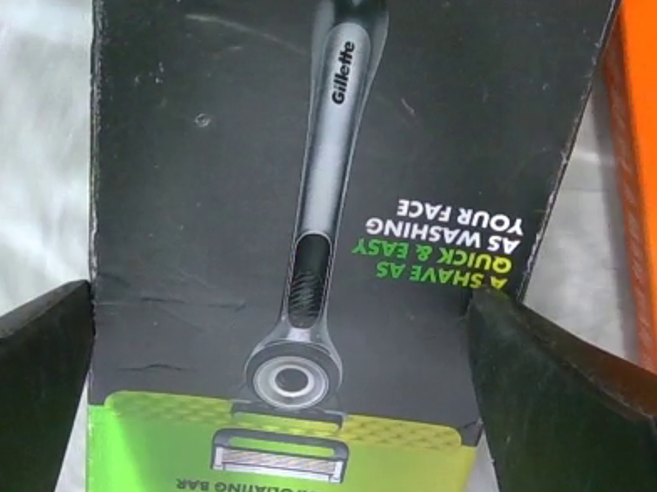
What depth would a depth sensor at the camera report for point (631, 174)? 17.4 centimeters
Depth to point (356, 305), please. 14.3 centimeters
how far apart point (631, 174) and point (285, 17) 10.6 centimeters
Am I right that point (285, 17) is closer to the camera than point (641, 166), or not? Yes
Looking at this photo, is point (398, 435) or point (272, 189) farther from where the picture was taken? Point (398, 435)
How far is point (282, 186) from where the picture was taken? 13.1 centimeters
